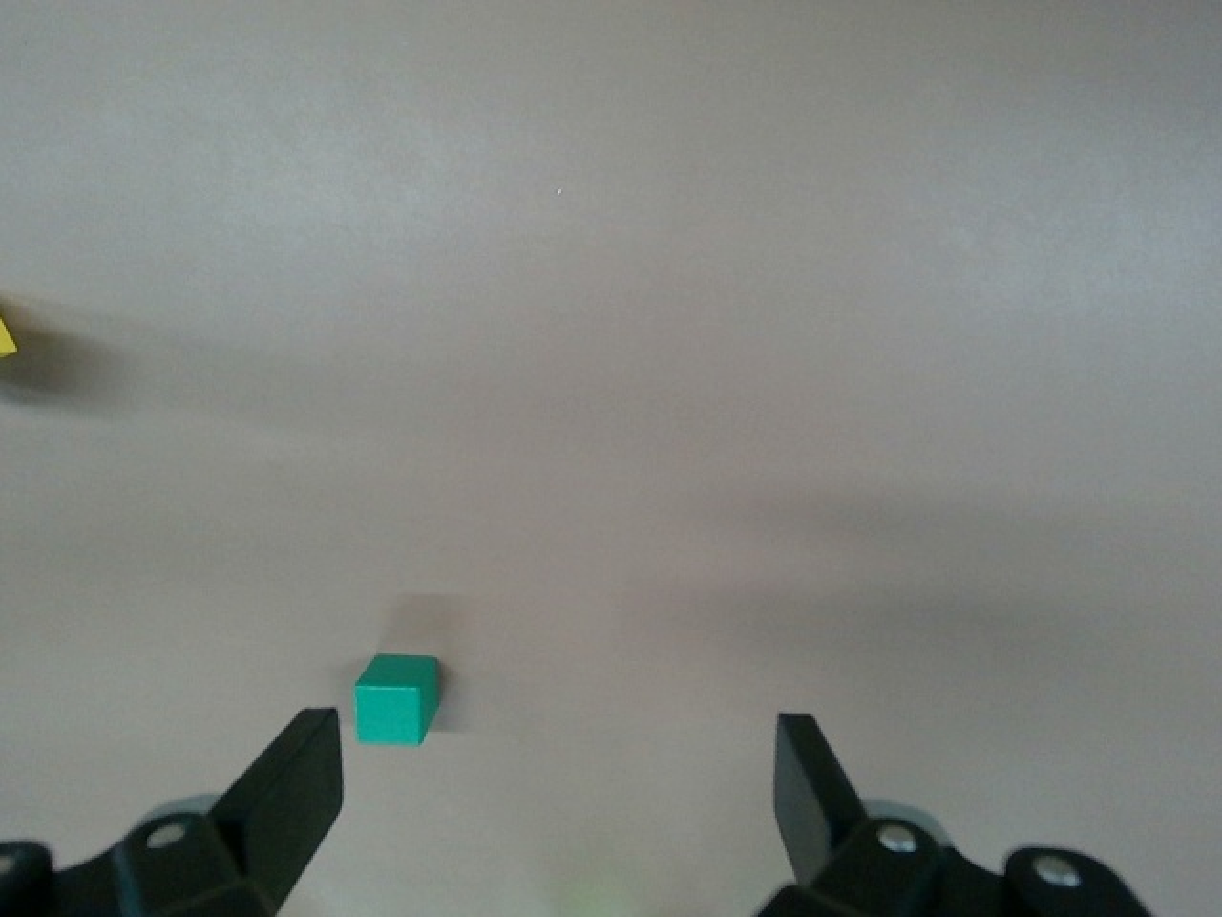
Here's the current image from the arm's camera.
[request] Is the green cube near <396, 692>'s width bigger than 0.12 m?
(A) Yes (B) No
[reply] (B)
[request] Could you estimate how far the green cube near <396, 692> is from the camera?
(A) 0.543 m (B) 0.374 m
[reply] (A)
